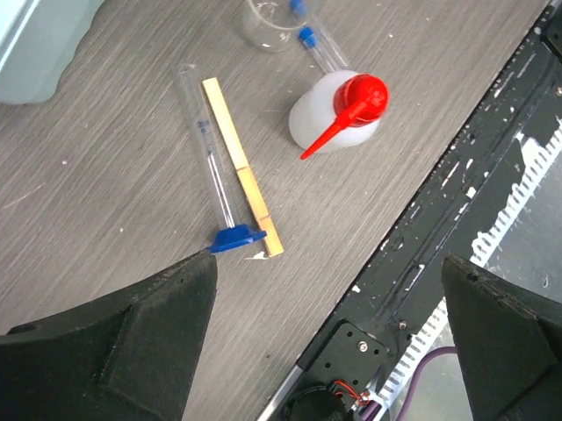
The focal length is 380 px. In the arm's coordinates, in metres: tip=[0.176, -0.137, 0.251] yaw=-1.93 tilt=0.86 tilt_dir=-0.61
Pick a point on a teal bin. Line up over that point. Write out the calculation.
Teal bin: at (23, 34)
Spot straight below the gripper: (265, 219)
Offset right in the image ≈ -0.145 m
Offset up in the image ≈ 0.112 m
Image right, in the arm's axes = (cos(yaw), sin(yaw)) = (cos(-1.93), sin(-1.93)) = (-0.352, -0.936)
Image up, in the arm's axes = (-sin(yaw), cos(yaw)) = (0.936, -0.352)
Move = offset right × image right + offset up × image up = -0.145 × (-0.352, -0.936) + 0.112 × (0.936, -0.352) = (0.156, 0.096) m
Goal = tip + move = (0.176, -0.137) + (0.156, 0.096) = (0.332, -0.041) m
Distance to move = √(0.156² + 0.096²) = 0.183 m
Lined up already (within 0.02 m)? 0.183 ≥ 0.02, so no
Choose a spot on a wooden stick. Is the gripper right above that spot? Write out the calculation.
Wooden stick: at (273, 246)
Spot straight below the gripper: (265, 219)
Offset right in the image ≈ 0.008 m
Offset up in the image ≈ -0.026 m
Image right, in the arm's axes = (cos(yaw), sin(yaw)) = (cos(-1.93), sin(-1.93)) = (-0.352, -0.936)
Image up, in the arm's axes = (-sin(yaw), cos(yaw)) = (0.936, -0.352)
Move = offset right × image right + offset up × image up = 0.008 × (-0.352, -0.936) + (-0.026) × (0.936, -0.352) = (-0.027, 0.002) m
Goal = tip + move = (0.176, -0.137) + (-0.027, 0.002) = (0.149, -0.135) m
Distance to move = √((-0.027)² + 0.002²) = 0.027 m
Lined up (within 0.02 m)? 0.027 ≥ 0.02, so no
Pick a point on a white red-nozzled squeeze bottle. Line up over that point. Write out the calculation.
White red-nozzled squeeze bottle: at (338, 110)
Spot straight below the gripper: (265, 219)
Offset right in the image ≈ 0.039 m
Offset up in the image ≈ 0.084 m
Image right, in the arm's axes = (cos(yaw), sin(yaw)) = (cos(-1.93), sin(-1.93)) = (-0.352, -0.936)
Image up, in the arm's axes = (-sin(yaw), cos(yaw)) = (0.936, -0.352)
Move = offset right × image right + offset up × image up = 0.039 × (-0.352, -0.936) + 0.084 × (0.936, -0.352) = (0.065, -0.066) m
Goal = tip + move = (0.176, -0.137) + (0.065, -0.066) = (0.241, -0.203) m
Distance to move = √(0.065² + (-0.066)²) = 0.093 m
Lined up already (within 0.02 m)? 0.093 ≥ 0.02, so no
